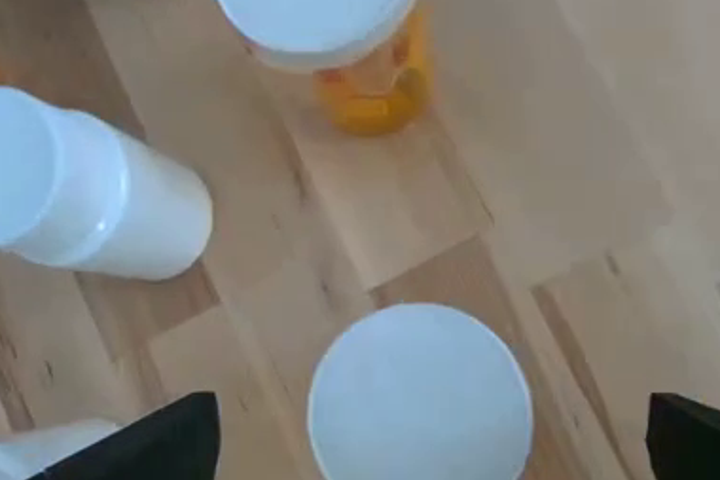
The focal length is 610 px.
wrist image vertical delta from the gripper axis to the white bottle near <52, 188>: up: 0.034 m
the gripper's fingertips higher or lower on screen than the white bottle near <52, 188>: lower
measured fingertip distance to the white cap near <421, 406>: 0.011 m
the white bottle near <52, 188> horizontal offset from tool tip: left: 0.082 m
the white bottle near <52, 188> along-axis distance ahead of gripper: 0.036 m
